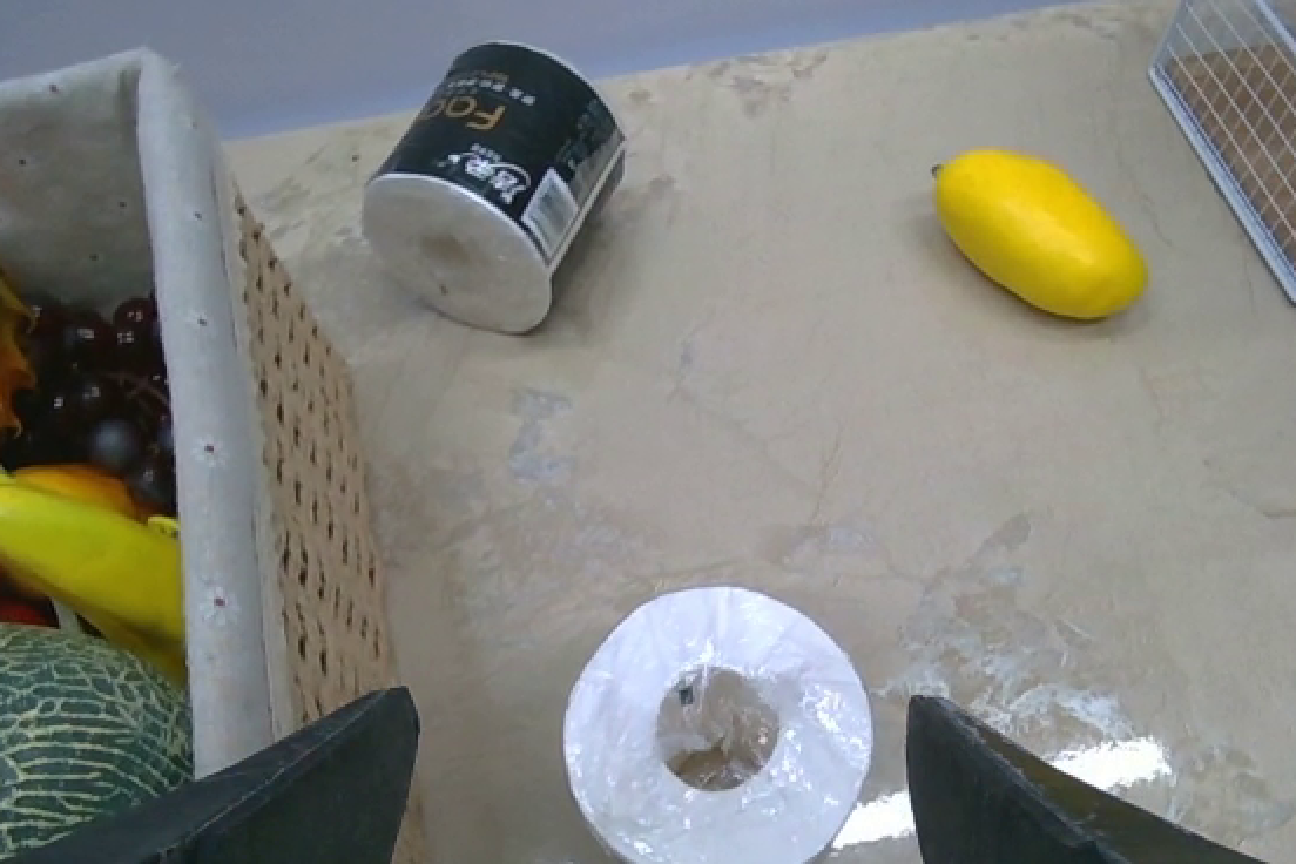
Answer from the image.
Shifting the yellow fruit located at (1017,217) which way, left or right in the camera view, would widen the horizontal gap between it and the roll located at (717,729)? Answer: right
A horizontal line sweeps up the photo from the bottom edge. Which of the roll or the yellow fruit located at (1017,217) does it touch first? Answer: the roll
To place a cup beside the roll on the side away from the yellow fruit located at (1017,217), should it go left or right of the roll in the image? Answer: left
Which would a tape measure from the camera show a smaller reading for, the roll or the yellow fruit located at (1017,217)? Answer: the roll
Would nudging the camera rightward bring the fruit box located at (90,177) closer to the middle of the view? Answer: no
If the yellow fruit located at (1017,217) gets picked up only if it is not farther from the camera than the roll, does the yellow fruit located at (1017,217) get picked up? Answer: no
